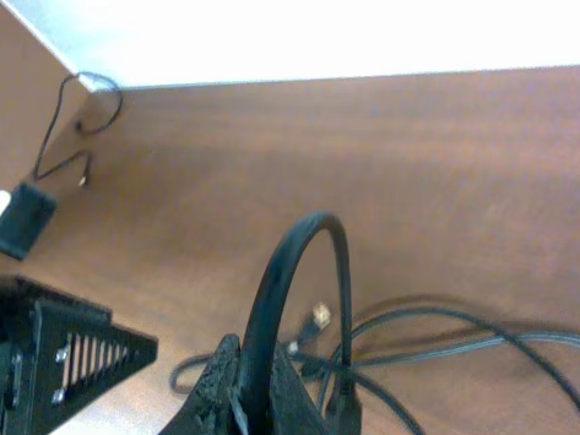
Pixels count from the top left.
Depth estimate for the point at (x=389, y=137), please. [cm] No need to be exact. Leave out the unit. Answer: 48
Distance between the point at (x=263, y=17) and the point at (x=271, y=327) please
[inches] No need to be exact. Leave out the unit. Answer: 22
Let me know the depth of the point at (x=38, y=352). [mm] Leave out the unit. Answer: 181
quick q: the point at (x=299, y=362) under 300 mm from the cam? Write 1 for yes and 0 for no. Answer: 0
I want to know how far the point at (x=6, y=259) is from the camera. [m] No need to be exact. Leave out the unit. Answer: 0.69
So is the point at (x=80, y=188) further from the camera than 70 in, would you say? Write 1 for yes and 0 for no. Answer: 0
